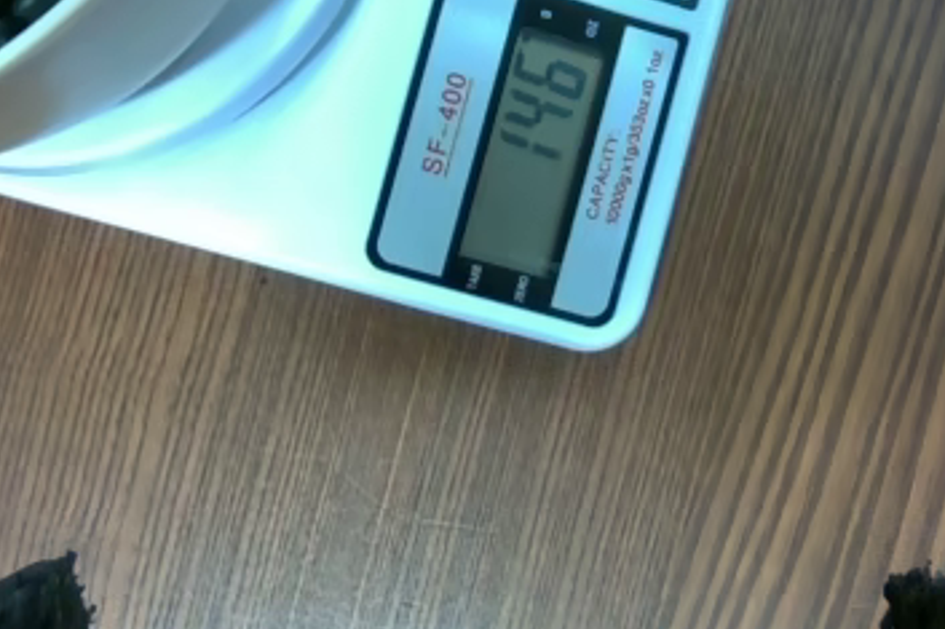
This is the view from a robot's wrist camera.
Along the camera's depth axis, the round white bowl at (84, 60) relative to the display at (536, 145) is closer.
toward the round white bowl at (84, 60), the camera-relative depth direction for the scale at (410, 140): closer
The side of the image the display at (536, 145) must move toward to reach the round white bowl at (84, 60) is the left.
